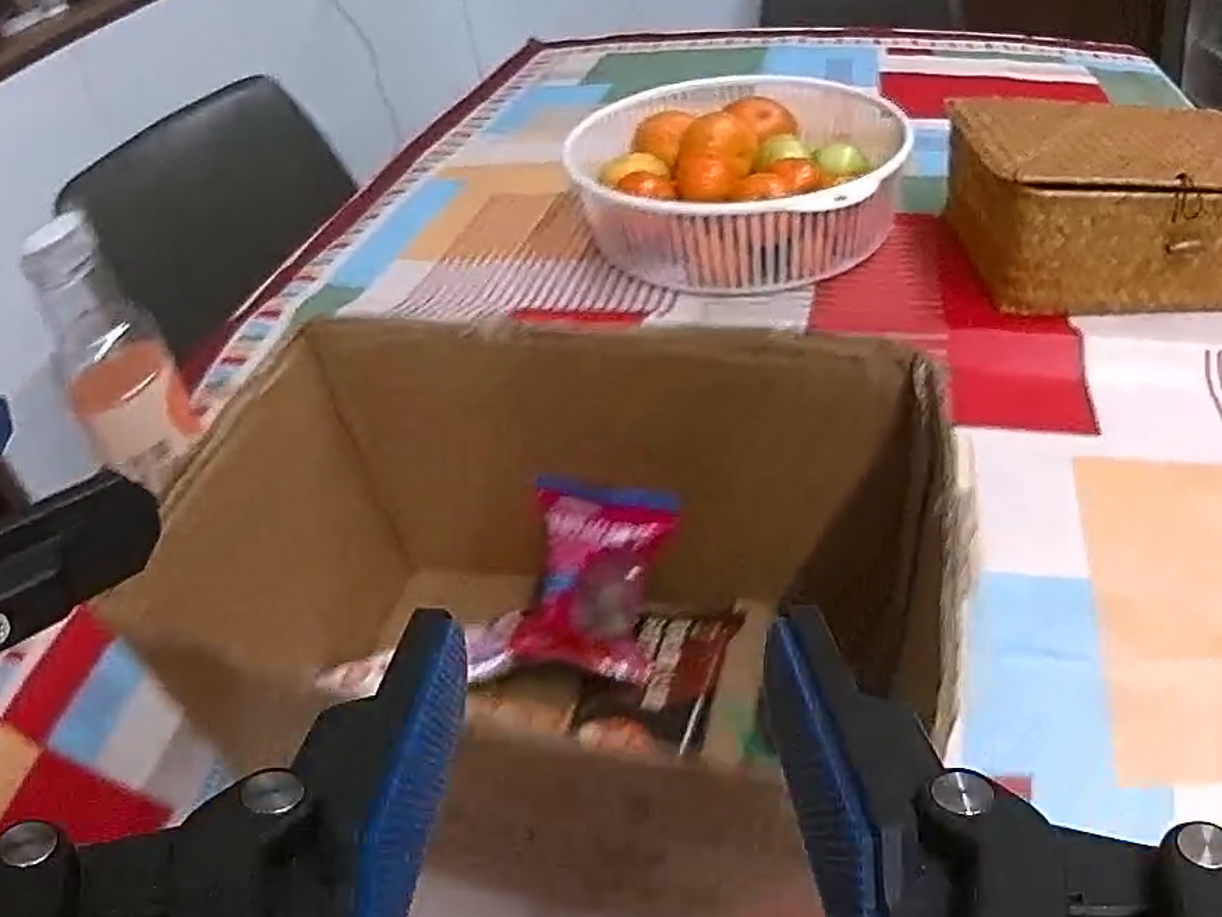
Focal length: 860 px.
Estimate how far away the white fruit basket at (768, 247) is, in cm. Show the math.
Real span ≈ 21.7 cm
Opposite edges: (571, 184), (896, 184)
Span in the image = 896 − 571 = 325 px
Distance = focal length × real span / span in the image = 860 × 21.7 / 325 = 57.4 cm
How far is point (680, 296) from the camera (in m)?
0.580
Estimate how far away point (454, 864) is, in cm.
26.9
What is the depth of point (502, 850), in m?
0.235
